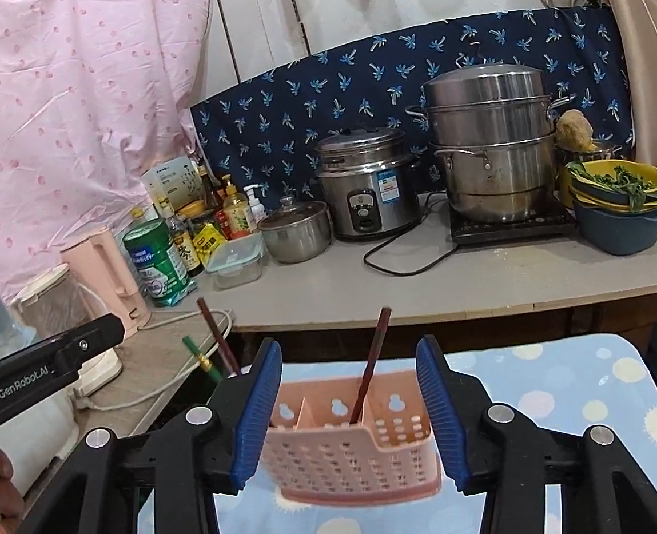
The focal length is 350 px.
Determine whether the pink perforated utensil holder seen at (353, 453) or the surface at (138, 123) is closer to the camera. Answer in a sentence. The pink perforated utensil holder seen at (353, 453) and the surface at (138, 123) differ in depth, and the closer of them is the pink perforated utensil holder seen at (353, 453).
What's the z-distance of the surface at (299, 463) from the camera? Answer in cm. Roughly is fine. Answer in a sentence. Looking through the camera, the surface at (299, 463) is about 31 cm away.
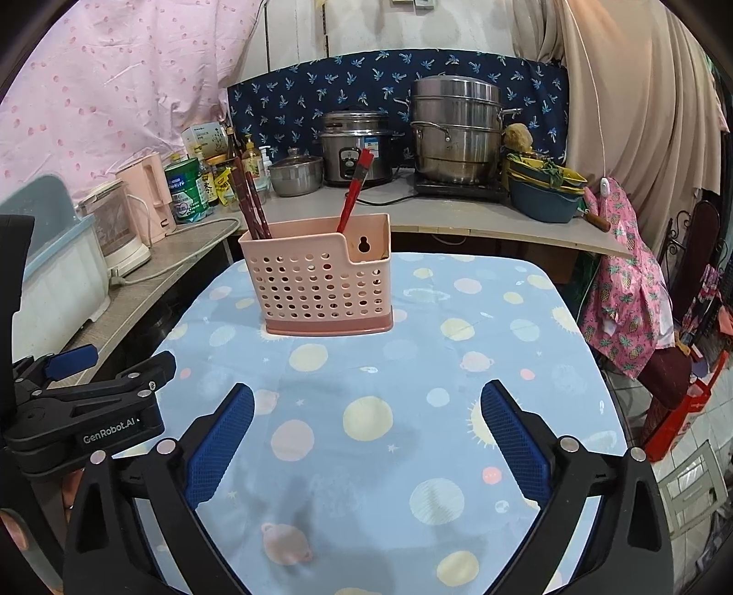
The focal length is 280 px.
Determine whether the blue planet-print cloth seen at (412, 366) or the large steel steamer seen at (455, 127) is closer to the camera. Answer in a sentence. The blue planet-print cloth seen at (412, 366) and the large steel steamer seen at (455, 127) differ in depth, and the closer of them is the blue planet-print cloth.
What's the z-distance of the pink perforated utensil holder seen at (321, 286) from the camera? Answer in cm. Roughly is fine. Answer in a sentence. Looking through the camera, the pink perforated utensil holder seen at (321, 286) is about 34 cm away.
